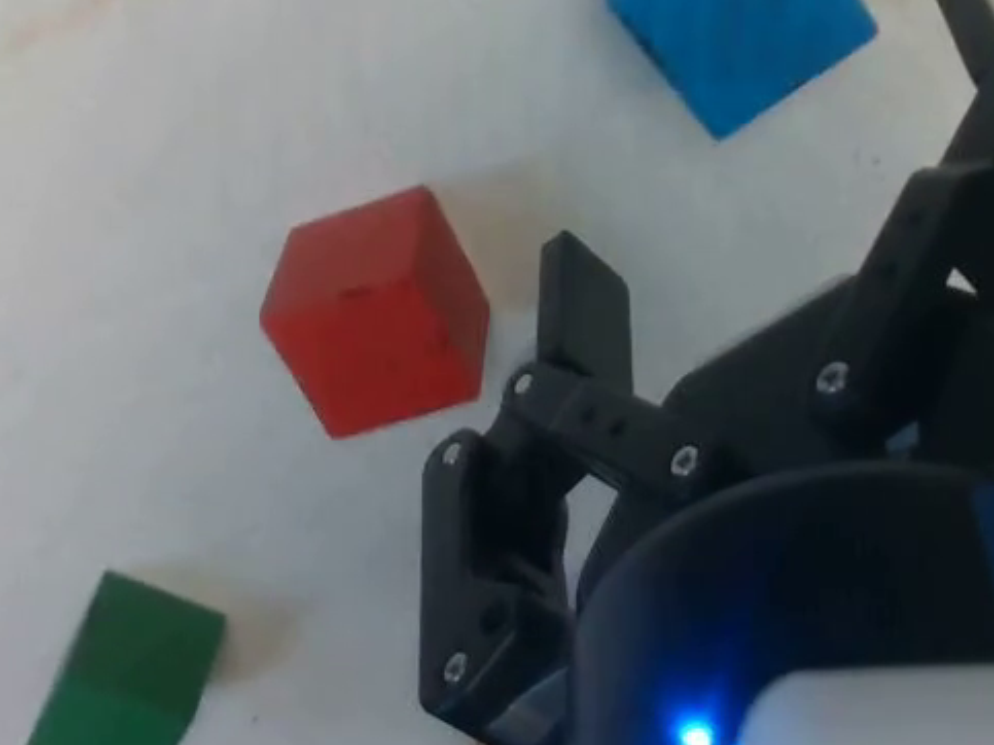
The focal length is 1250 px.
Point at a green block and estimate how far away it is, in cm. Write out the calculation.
Pixel: (124, 698)
Endpoints: (66, 657), (194, 714)
Apparent size = √((194 - 66)² + (714 - 657)²) = 140 px
Actual size ≈ 4.9 cm
Depth = focal length × actual size / apparent size = 1250 × 4.9 / 140 = 43.8 cm
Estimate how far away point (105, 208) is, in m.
0.393
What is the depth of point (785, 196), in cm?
38.7
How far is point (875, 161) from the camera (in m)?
0.380
